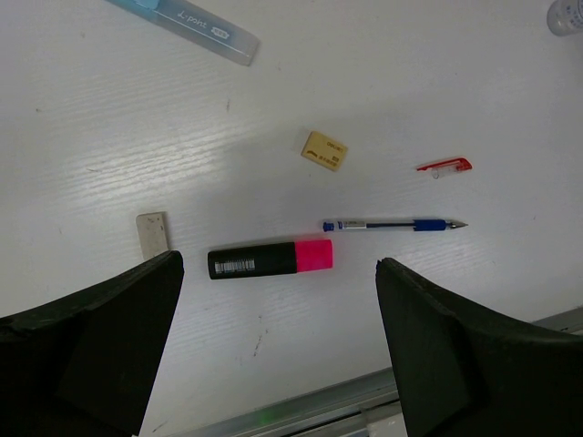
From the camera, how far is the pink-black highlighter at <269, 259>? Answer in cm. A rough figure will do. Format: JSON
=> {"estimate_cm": 30}
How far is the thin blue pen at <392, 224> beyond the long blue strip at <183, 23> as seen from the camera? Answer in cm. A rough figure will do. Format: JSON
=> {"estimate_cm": 6}
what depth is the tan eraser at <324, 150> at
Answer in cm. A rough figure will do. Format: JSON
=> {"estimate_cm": 29}
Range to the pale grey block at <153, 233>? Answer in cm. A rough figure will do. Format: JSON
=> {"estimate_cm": 28}
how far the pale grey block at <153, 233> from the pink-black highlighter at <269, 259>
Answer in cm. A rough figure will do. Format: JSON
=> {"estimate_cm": 10}
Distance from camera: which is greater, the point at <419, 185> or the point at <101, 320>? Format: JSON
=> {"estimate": "point at <419, 185>"}
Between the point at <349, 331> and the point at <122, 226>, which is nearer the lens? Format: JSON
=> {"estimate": "point at <122, 226>"}
